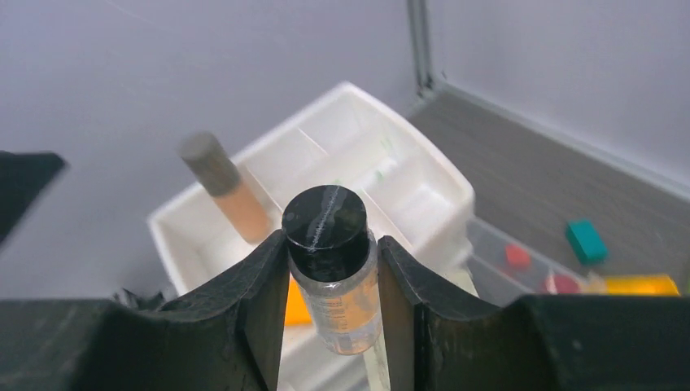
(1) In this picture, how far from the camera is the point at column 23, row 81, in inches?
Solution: approximately 15.6 inches
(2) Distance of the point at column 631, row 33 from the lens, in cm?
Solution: approximately 42.1 centimetres
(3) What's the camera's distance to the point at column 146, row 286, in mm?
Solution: approximately 649 millimetres
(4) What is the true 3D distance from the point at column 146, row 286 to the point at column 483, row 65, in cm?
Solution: approximately 73.8 centimetres
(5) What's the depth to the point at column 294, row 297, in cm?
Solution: approximately 26.5 centimetres
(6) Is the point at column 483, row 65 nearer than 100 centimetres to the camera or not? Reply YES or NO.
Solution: YES
